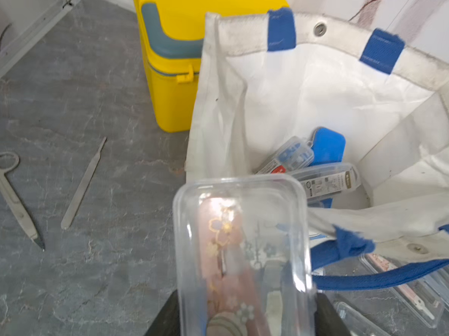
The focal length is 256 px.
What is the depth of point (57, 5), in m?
0.470
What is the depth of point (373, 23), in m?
0.452
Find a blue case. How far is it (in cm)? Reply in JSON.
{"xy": [329, 142], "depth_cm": 37.2}
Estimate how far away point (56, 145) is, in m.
0.338
